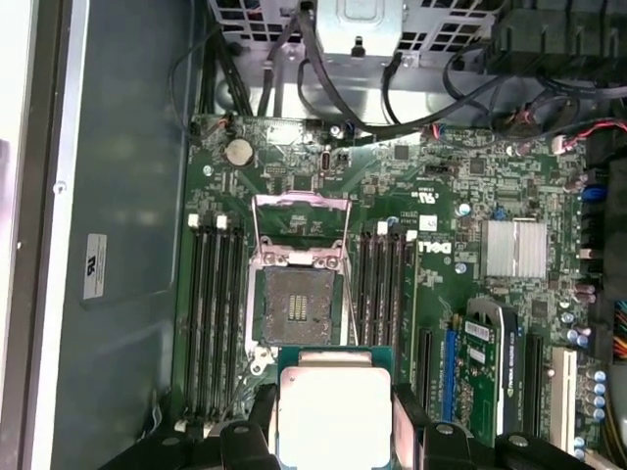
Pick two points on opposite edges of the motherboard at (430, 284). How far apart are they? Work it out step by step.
Actual span ~ 30.4 cm
Edge pixels: (180, 267), (585, 296)
Span in pixels = sqrt((585 - 180)**2 + (296 - 267)**2) = 406 px
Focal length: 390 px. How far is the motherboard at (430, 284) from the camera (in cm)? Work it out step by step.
Depth = focal length * actual span / span in pixels = 390 * 30.4 / 406 = 29.2 cm
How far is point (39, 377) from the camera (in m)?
0.140
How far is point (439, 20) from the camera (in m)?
0.267
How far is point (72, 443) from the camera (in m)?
0.170
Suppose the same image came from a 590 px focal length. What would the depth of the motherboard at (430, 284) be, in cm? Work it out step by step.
Depth = focal length * actual span / span in pixels = 590 * 30.4 / 406 = 44.2 cm
